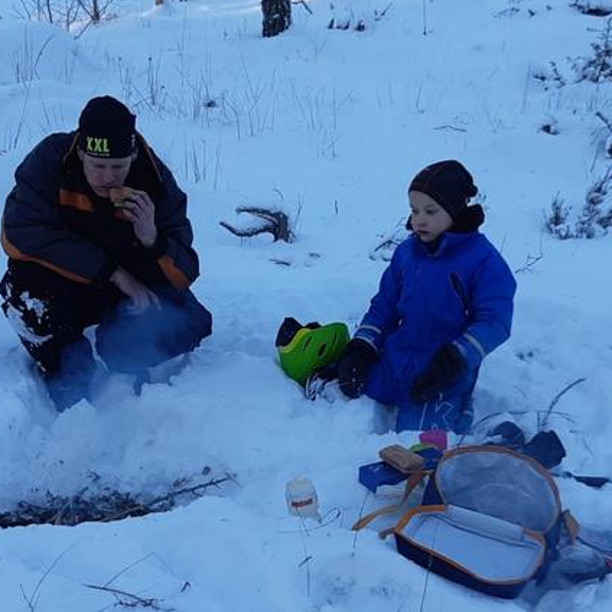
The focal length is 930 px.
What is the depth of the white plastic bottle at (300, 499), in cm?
318.6
